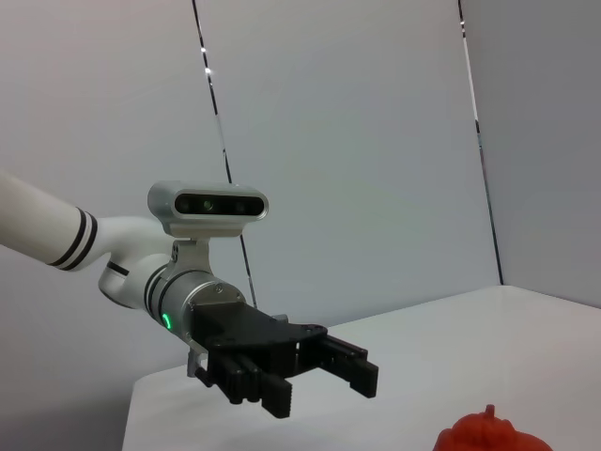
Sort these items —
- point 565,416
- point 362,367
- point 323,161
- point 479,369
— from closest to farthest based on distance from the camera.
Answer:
point 362,367
point 565,416
point 479,369
point 323,161

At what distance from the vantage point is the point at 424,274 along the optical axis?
3.010 feet

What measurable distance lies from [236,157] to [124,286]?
1.232ft

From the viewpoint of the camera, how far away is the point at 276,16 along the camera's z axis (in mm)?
838

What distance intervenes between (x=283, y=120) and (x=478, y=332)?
40.8cm

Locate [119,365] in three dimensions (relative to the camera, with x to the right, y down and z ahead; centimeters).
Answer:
(-26.5, 19.7, 81.1)

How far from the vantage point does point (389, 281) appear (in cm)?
90.7

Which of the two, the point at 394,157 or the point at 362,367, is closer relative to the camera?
the point at 362,367

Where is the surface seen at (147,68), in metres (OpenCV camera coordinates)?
(-0.225, -0.224, 0.810)

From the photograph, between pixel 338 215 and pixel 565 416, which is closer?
pixel 565 416

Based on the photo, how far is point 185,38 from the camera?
817 millimetres

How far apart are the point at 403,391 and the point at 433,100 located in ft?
1.60

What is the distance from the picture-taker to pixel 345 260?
0.89 m

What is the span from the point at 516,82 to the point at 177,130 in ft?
1.59

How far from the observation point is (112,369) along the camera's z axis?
0.81m

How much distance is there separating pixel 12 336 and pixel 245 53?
0.51 metres

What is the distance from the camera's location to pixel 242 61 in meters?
0.83

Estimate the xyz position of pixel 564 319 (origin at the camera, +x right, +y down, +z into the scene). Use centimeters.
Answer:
(32.4, 11.7, 72.1)

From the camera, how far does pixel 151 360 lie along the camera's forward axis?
82.0 centimetres

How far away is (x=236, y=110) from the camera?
839 millimetres

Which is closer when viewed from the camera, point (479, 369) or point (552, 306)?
point (479, 369)

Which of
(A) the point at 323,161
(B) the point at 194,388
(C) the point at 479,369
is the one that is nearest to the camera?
(C) the point at 479,369

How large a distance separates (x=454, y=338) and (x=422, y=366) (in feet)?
0.31
